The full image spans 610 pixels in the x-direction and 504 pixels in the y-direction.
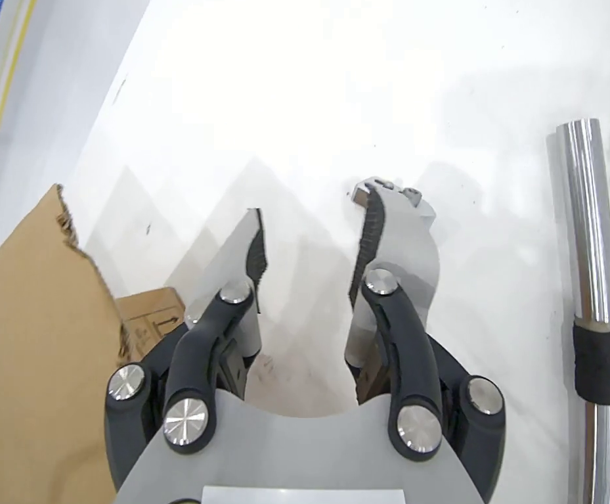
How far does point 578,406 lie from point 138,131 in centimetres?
37.9

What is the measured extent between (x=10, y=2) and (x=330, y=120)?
9.439 ft

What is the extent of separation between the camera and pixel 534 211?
0.144 m

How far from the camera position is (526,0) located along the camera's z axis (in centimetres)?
12.8

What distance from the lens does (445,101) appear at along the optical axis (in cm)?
15.6

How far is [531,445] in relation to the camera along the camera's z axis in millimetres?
162

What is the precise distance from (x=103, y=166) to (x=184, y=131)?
0.439 ft

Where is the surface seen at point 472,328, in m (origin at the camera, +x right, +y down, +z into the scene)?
(0.087, 0.041, 0.169)

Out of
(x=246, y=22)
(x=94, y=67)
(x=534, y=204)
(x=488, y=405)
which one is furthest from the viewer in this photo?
(x=94, y=67)

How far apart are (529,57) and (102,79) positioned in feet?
5.887

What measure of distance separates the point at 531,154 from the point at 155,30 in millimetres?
319

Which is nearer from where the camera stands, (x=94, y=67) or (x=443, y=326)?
(x=443, y=326)

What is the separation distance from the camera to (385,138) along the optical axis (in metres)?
0.176

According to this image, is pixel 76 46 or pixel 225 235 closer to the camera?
pixel 225 235

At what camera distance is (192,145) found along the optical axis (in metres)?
0.258

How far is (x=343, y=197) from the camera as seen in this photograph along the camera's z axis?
0.642ft

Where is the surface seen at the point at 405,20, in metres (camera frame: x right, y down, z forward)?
(0.056, -0.131, 0.158)

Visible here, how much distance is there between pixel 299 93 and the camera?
0.200 metres

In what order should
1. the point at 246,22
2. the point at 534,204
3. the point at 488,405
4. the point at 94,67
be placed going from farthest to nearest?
the point at 94,67
the point at 246,22
the point at 534,204
the point at 488,405

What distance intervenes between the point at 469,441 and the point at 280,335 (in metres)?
0.172

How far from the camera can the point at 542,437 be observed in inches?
6.26

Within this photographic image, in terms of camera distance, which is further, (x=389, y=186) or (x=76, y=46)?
(x=76, y=46)

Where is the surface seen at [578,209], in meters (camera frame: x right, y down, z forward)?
(0.119, -0.017, 0.127)
